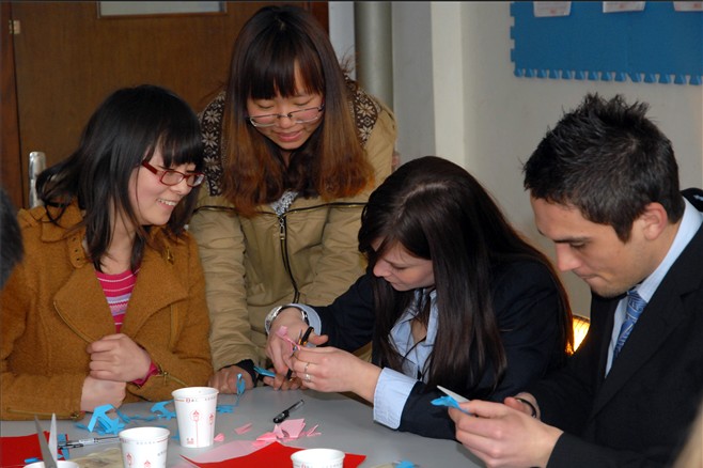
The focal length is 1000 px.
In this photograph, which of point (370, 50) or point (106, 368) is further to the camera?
point (370, 50)

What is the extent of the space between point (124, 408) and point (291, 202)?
78 cm

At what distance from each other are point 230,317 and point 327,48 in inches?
30.9

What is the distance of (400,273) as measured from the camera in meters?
2.31

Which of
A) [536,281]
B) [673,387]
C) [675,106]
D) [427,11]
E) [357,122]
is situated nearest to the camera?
[673,387]

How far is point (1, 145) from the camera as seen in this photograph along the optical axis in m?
4.53

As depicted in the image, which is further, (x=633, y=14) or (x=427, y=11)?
(x=427, y=11)

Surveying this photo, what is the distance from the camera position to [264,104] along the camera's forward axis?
267cm

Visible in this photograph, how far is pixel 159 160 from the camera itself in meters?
2.55

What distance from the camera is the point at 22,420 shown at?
91.4 inches

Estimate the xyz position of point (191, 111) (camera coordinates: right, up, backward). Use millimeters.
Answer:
(-422, 323, -2641)

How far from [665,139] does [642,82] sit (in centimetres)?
175

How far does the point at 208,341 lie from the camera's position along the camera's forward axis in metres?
2.71

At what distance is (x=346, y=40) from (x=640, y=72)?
1.91 m

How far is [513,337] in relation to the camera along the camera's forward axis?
2.25 metres

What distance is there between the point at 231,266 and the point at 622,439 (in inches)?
50.9

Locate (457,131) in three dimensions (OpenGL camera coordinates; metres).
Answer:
(0.51, 0.49, -4.78)

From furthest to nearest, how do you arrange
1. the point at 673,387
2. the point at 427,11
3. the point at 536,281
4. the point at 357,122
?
1. the point at 427,11
2. the point at 357,122
3. the point at 536,281
4. the point at 673,387

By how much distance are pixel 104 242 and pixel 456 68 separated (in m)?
2.61

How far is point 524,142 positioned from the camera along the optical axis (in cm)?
430

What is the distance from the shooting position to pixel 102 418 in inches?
87.7

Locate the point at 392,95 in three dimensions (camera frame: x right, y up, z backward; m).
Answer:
(0.20, 0.69, -4.96)

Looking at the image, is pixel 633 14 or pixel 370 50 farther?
pixel 370 50
